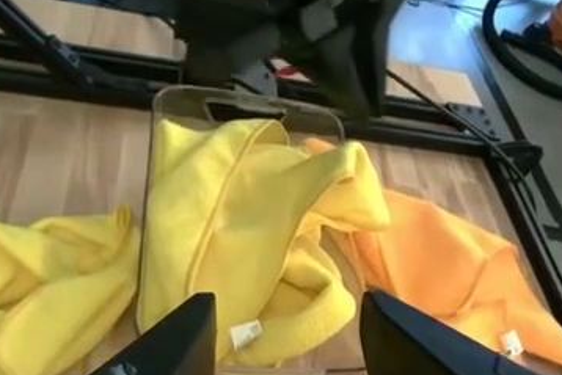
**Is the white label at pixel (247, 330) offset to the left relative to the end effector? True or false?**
true

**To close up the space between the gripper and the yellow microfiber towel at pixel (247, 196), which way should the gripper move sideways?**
left

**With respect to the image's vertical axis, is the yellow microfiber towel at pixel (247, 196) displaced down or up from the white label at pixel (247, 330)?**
up

